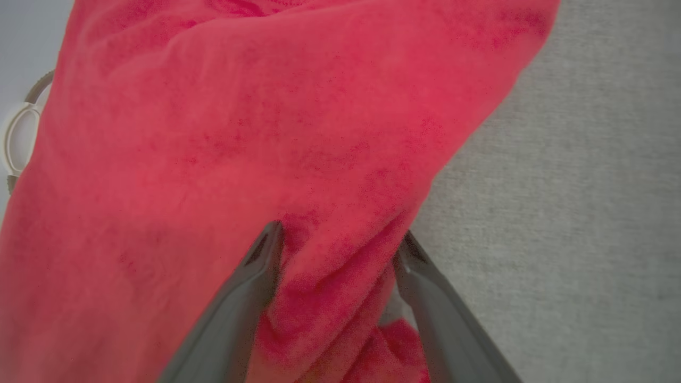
(1) How far away does pixel column 131, row 110 sit from the point where this was shot? Round it.
Solution: Roughly 14 cm.
(2) Depth of pixel column 537, row 300 from the viewer? Round it.
Solution: Roughly 12 cm.
(3) What's the distance to pixel column 423, row 236 from the camera position? Round it.
Solution: Roughly 13 cm.
(4) Please tell me whether pixel column 462, row 329 or pixel column 499, row 142 is farther from the camera.
Solution: Pixel column 499, row 142.
